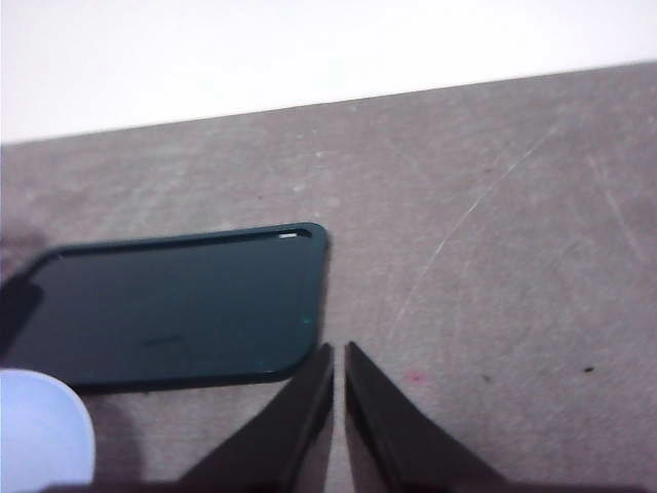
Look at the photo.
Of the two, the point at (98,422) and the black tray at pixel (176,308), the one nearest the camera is the point at (98,422).
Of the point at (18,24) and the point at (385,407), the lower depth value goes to the point at (385,407).
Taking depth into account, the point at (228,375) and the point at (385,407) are 0.21 metres apart.
